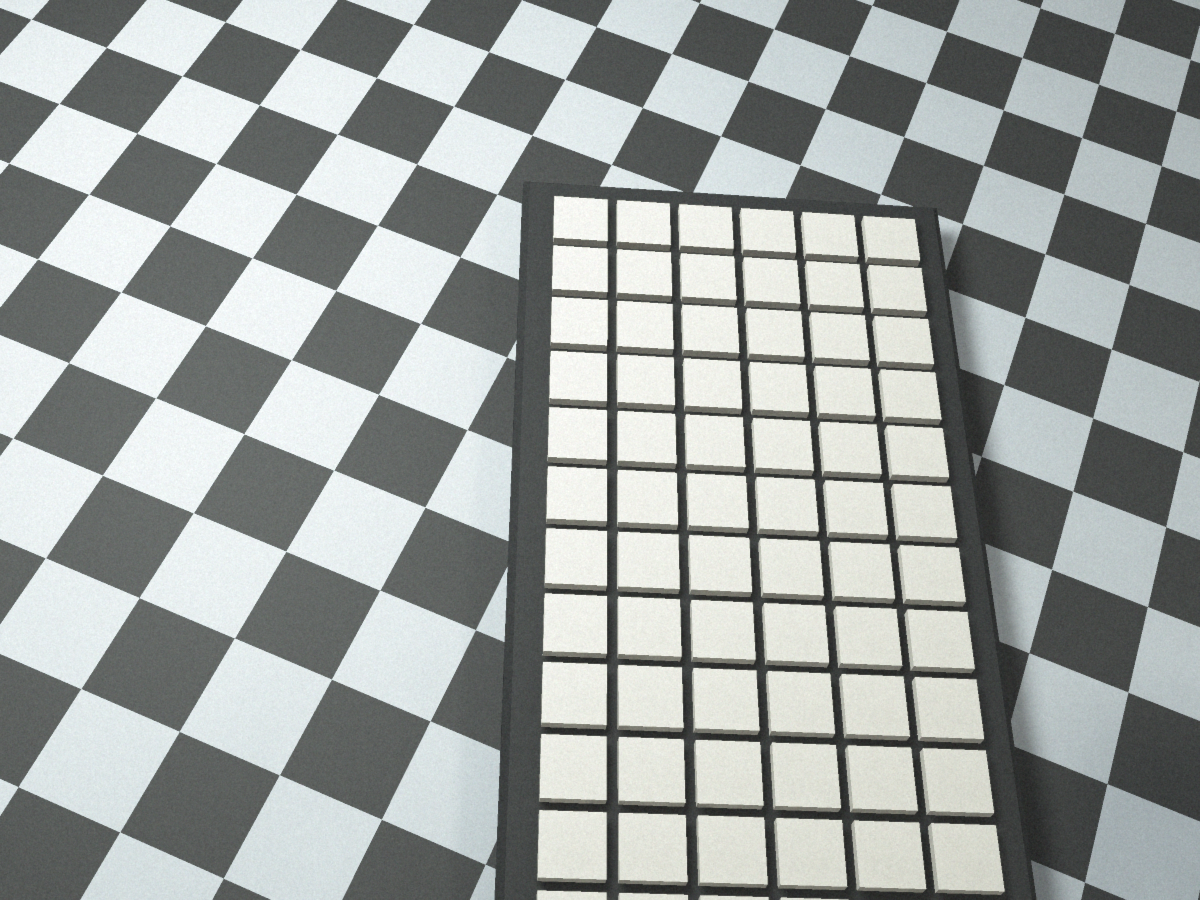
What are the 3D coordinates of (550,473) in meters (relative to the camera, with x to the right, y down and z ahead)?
(-0.013, 0.006, 0.411)

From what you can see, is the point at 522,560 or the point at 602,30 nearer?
the point at 522,560

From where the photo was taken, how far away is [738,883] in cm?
35.8

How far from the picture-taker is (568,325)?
437mm

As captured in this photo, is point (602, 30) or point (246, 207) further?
point (602, 30)

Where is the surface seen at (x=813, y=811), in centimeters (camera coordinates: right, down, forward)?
(5.2, 8.8, 37.2)

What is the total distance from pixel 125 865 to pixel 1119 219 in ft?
1.181

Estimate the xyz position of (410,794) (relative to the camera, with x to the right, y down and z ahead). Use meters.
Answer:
(-0.047, 0.085, 0.379)

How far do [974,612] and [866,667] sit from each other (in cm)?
3.5

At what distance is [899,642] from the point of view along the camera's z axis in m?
0.395

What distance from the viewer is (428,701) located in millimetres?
392

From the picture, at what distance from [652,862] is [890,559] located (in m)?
0.106

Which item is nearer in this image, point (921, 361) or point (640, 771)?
point (640, 771)

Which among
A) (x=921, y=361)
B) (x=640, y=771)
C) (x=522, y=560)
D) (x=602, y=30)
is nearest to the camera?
(x=640, y=771)

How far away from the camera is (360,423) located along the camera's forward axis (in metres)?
0.434

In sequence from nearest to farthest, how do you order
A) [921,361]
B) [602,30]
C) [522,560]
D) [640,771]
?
1. [640,771]
2. [522,560]
3. [921,361]
4. [602,30]

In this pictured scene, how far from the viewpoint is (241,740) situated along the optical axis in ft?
1.255

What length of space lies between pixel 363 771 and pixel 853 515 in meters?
0.146

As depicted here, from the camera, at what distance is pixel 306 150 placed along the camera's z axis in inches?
19.07

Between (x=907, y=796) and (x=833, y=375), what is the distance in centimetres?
12.4

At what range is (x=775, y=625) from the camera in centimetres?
39.4

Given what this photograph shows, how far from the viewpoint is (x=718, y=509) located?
1.346ft
